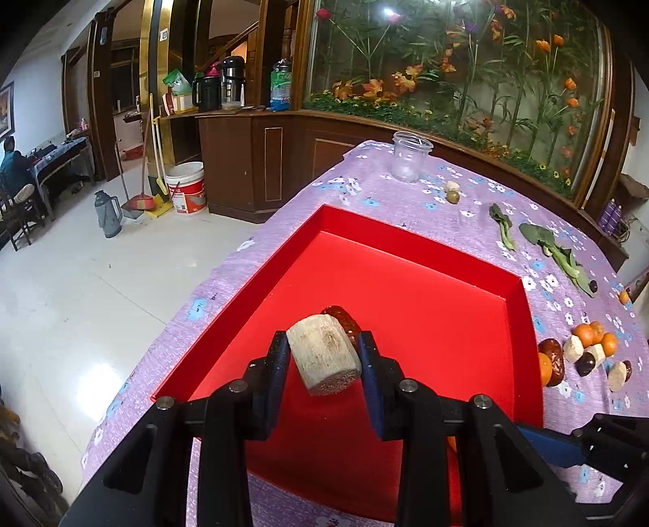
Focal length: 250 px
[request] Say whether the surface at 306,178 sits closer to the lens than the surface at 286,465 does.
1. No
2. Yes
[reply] 1. No
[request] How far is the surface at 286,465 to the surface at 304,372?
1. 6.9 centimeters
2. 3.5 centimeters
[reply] 1. 6.9 centimeters
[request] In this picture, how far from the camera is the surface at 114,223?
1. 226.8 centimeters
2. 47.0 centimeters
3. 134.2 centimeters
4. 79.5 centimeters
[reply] 3. 134.2 centimeters
